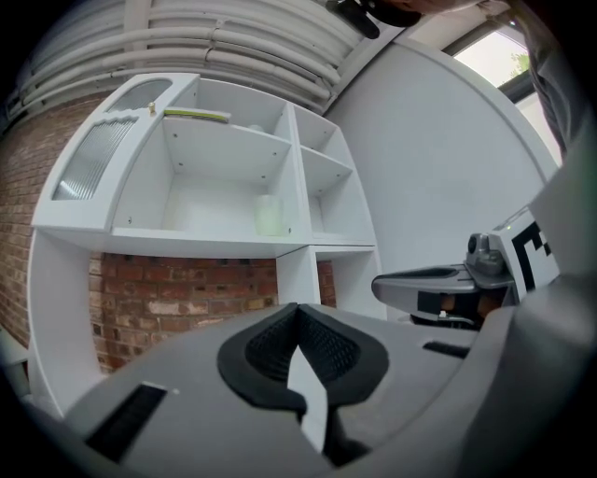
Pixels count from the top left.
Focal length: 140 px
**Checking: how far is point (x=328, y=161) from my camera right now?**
Approximately 47.4 centimetres.

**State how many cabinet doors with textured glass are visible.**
There is one cabinet door with textured glass.

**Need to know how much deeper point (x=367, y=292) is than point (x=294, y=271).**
7.5 centimetres, approximately.

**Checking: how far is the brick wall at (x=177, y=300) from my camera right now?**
I'd estimate 37.6 centimetres.

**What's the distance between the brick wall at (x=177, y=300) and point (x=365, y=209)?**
About 75.1 centimetres, straight-line.

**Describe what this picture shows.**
A fisheye view past a grey and black gripper shows a white shelving unit with an open glass-paned door against a brick wall, with pale pipes overhead and a second gripper-like device at the right.

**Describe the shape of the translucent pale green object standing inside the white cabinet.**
Roughly cylindrical

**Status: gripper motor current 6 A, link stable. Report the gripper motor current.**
The gripper motor current is 6 A.

